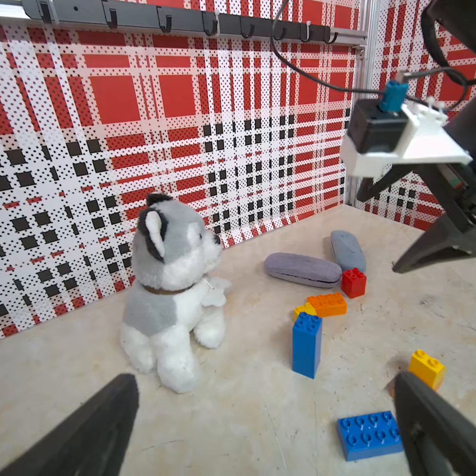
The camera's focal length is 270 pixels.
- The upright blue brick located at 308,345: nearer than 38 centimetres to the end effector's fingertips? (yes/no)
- yes
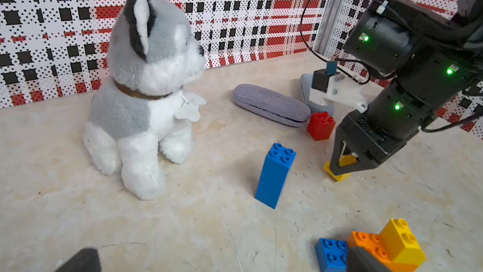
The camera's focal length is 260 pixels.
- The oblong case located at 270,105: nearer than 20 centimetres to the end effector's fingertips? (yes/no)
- no
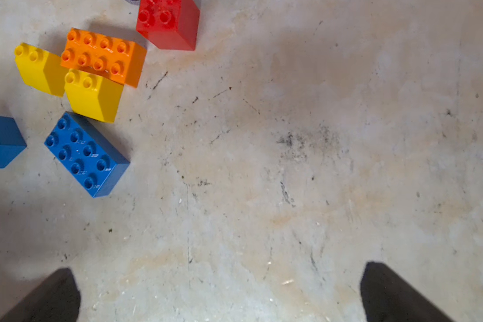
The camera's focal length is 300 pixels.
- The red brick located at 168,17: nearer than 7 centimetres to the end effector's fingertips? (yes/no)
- no
